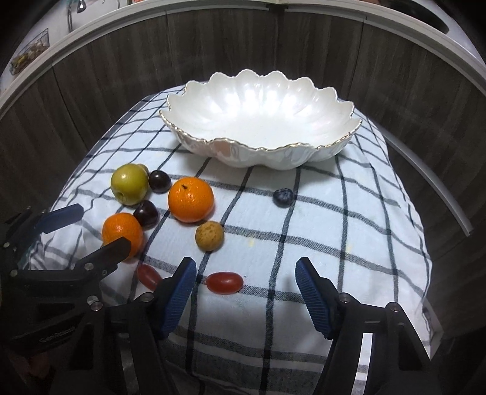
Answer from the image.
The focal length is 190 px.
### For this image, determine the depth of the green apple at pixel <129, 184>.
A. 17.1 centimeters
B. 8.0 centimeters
A. 17.1 centimeters

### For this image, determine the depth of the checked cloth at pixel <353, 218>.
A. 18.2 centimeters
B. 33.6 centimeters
A. 18.2 centimeters

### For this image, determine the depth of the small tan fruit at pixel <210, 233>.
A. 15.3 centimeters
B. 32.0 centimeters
A. 15.3 centimeters

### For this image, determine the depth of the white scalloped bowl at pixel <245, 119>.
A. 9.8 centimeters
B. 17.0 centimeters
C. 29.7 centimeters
C. 29.7 centimeters

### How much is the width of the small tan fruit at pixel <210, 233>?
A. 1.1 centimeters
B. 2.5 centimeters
B. 2.5 centimeters

